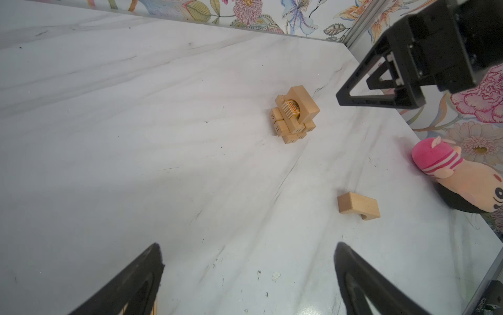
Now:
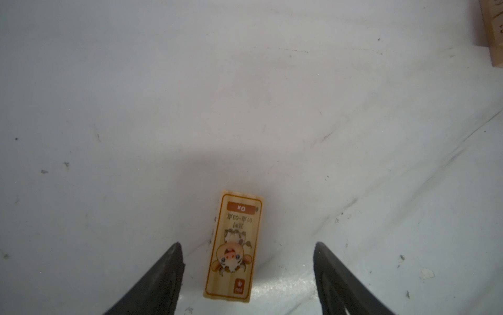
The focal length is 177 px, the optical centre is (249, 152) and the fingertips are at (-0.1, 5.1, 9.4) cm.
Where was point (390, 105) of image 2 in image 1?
[235, 181]
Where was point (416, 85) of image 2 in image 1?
[247, 165]
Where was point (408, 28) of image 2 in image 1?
[236, 136]
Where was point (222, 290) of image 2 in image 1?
out of view
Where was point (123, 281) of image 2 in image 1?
out of view
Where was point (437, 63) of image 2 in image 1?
[256, 150]
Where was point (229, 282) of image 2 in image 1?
out of view
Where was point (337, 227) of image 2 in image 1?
[214, 270]
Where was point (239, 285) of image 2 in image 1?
out of view
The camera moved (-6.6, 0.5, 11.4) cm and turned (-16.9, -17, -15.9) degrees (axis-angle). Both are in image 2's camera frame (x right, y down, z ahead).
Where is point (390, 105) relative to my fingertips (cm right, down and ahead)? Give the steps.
In image 1: (235, 181)
Lens distortion: small
With the camera's turn undone = (235, 181) rotated by (16.9, 17, 15.9) degrees = (288, 131)
Parallax in x = 288 - 390 = -102 px
Pixels from centre = 288 - 249 = 39 px
Depth = (focal length * move right - pixels from centre * move ahead) / parallax = (177 * (-6.6) - 39 * 11.4) / (-102) = (-1168.2 - 444.6) / (-102) = -1612.8 / (-102) = 15.8 cm
Right of the camera: about 12.6 cm
Down from the camera: about -4.0 cm
Offset = (right, down, depth) - fingertips = (12.6, -4.0, 15.8) - (-0.1, 5.1, 9.4) = (12.7, -9.1, 6.4) cm
Would closing now pinch that exact spot? no
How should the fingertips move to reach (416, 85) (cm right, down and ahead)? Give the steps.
In image 1: (247, 165)
Lens distortion: small
With the camera's turn undone = (247, 165) rotated by (16.9, 17, 15.9) degrees = (305, 118)
Parallax in x = 305 - 416 = -111 px
Pixels from centre = 305 - 249 = 56 px
Depth = (focal length * move right - pixels from centre * move ahead) / parallax = (177 * (-6.6) - 56 * 11.4) / (-111) = (-1168.2 - 638.4) / (-111) = -1806.6 / (-111) = 16.3 cm
Right of the camera: about 15.5 cm
Down from the camera: about -5.8 cm
Offset = (right, down, depth) - fingertips = (15.5, -5.8, 16.3) - (-0.1, 5.1, 9.4) = (15.6, -10.9, 6.9) cm
Would closing now pinch that exact spot? no
